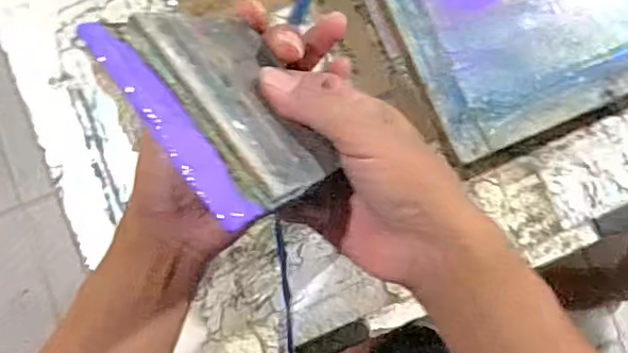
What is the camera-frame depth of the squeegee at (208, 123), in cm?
28.4
